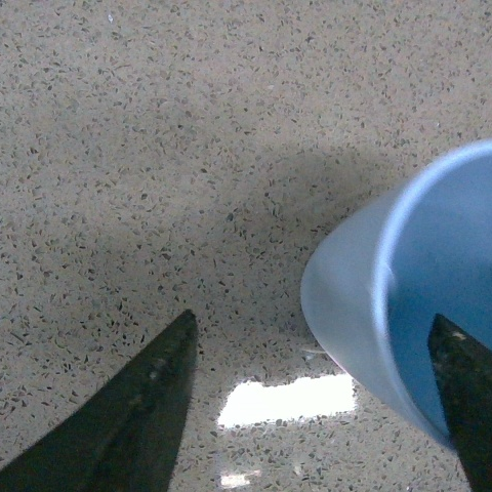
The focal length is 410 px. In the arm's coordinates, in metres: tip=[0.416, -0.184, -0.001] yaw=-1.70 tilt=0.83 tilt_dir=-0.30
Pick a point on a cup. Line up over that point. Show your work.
Cup: at (485, 241)
Going straight down, the gripper lands at: (256, 347)
Gap right in the image ≈ 0.069 m
Gap up in the image ≈ 0.034 m
Image right, in the arm's axes = (cos(yaw), sin(yaw)) = (cos(-1.70), sin(-1.70)) = (-0.129, -0.992)
Image up, in the arm's axes = (-sin(yaw), cos(yaw)) = (0.992, -0.129)
Move = gap right * image right + gap up * image up = 0.069 * (-0.129, -0.992) + 0.034 * (0.992, -0.129) = (0.025, -0.073) m
Target = tip + move = (0.416, -0.184) + (0.025, -0.073) = (0.441, -0.257) m
Length of the move = sqrt(0.025^2 + (-0.073)^2) = 0.077 m
Lined up to begin with (within 0.02 m)? 0.077 >= 0.02, so no
